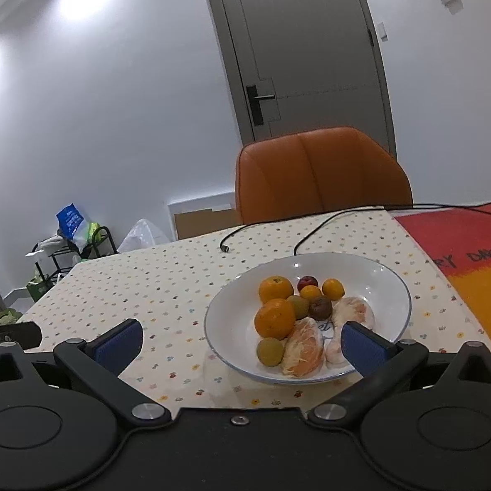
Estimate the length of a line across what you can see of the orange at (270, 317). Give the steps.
Real size ≈ 4.0 cm
Edges: (255, 315), (295, 321)
Size in pixels = √((295 − 255)² + (321 − 315)²) = 40 px
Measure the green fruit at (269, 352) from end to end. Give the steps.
Real size ≈ 2.5 cm
Edges: (256, 352), (283, 352)
Size in pixels = 283 − 256 = 27 px
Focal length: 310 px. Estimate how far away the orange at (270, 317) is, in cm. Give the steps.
Depth = focal length × real size ÷ size in pixels = 310 × 4.0 ÷ 40 = 31.0 cm
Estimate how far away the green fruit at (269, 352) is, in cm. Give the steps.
Depth = focal length × real size ÷ size in pixels = 310 × 2.5 ÷ 27 = 28.7 cm
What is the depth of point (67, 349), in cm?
7.8
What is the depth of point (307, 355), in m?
0.253
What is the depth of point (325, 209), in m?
0.782
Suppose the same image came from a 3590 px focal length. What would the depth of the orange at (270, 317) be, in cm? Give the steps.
Depth = focal length × real size ÷ size in pixels = 3590 × 4.0 ÷ 40 = 359.0 cm
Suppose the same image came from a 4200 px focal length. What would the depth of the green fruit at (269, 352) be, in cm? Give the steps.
Depth = focal length × real size ÷ size in pixels = 4200 × 2.5 ÷ 27 = 388.9 cm
